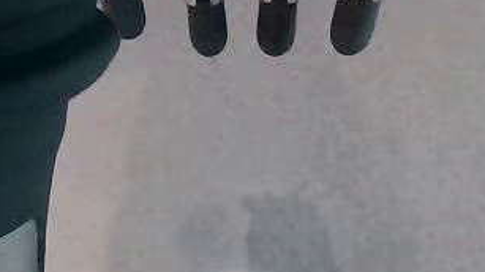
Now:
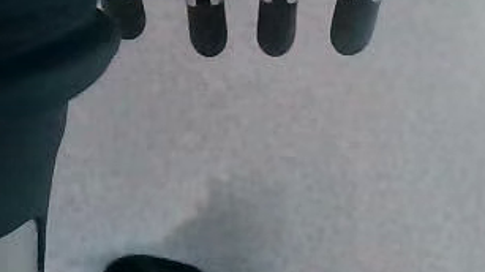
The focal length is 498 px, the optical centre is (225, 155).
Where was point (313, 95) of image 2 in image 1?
[444, 157]
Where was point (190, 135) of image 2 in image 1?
[320, 184]
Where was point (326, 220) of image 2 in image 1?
out of view
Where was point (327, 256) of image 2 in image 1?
out of view
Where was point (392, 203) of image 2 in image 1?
out of view
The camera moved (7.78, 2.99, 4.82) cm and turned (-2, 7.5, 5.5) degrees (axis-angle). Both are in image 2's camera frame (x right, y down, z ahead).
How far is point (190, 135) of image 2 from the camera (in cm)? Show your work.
In image 1: (320, 184)
Lens distortion: small
With the camera's turn undone = (320, 184) rotated by (2, -7.5, -5.5) degrees = (255, 160)
Disparity in x = 255 - 190 = 65 px
Pixels from centre = 255 - 225 = 30 px
Depth = (focal length · move right - pixels from centre · move ahead) / disparity = (498 · 7.78 - 30 · 4.82) / 65 = (3874.44 - 144.6) / 65 = 3729.84 / 65 = 57.4 cm
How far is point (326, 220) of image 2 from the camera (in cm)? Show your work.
In image 1: out of view, so can't triangulate
Estimated depth ≈ 56.6 cm
